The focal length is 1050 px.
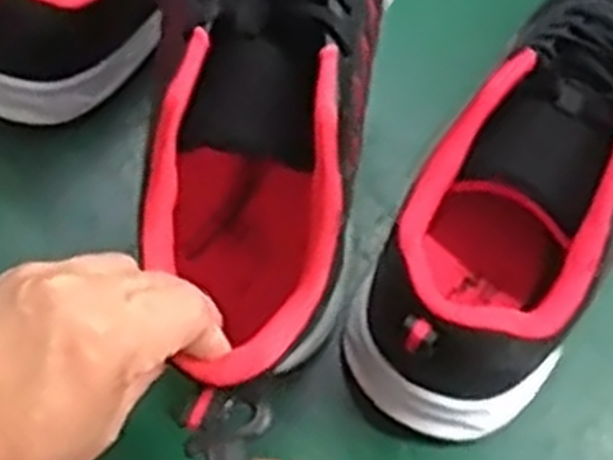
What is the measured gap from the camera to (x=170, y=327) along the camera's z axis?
0.34 meters

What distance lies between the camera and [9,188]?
1.707ft

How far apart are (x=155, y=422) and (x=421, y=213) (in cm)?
14.5

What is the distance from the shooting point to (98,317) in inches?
13.00

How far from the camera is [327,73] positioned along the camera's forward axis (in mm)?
360

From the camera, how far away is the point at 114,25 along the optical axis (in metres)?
0.48

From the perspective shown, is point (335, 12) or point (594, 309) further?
point (594, 309)

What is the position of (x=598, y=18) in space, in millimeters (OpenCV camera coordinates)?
(131, -95, 471)

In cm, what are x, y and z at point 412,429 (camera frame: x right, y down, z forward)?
(4.3, 8.0, 43.7)

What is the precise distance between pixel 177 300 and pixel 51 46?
0.579 ft

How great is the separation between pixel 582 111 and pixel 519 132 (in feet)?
0.09

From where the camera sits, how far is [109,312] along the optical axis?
33.2cm

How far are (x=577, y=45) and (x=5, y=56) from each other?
9.89 inches

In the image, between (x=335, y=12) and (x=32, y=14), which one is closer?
(x=335, y=12)

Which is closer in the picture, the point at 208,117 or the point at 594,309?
the point at 208,117

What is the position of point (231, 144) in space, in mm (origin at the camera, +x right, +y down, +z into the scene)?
(-28, -32, 391)

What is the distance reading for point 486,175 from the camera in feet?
1.46

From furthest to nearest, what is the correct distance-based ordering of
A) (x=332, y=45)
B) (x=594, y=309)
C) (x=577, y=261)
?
(x=594, y=309), (x=577, y=261), (x=332, y=45)

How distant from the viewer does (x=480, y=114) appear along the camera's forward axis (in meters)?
0.42

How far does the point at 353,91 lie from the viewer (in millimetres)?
379

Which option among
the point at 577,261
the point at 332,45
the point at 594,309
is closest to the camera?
the point at 332,45

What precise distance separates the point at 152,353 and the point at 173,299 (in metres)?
0.02

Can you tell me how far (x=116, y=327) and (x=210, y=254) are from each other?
110mm
